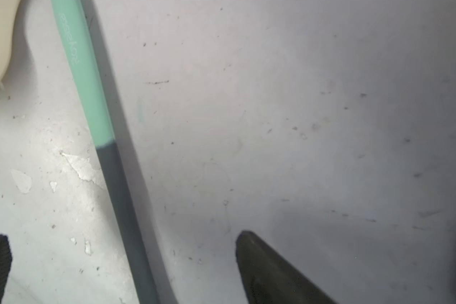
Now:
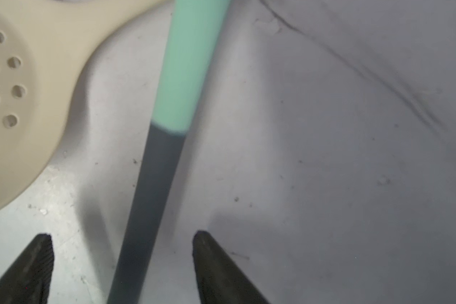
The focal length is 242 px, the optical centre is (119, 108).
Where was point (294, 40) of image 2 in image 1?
out of view
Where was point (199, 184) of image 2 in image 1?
[117, 54]
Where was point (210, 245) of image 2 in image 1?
on the gripper
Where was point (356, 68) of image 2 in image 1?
out of view
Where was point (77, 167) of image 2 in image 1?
[34, 86]
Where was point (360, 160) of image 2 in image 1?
out of view
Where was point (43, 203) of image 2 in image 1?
[19, 123]
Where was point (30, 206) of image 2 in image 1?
[12, 130]
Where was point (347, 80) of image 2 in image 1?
out of view
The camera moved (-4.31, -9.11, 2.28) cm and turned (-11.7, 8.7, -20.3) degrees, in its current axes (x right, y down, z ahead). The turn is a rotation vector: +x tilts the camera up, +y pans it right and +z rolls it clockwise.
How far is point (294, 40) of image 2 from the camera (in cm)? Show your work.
Same point in image 1: out of view, so can't triangulate
Estimated depth ~ 10.3 cm
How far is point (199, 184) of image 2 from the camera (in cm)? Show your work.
Same point in image 1: (117, 54)
Lens distortion: small, but non-square pixels can throw off triangulation
Estimated depth ~ 11.0 cm
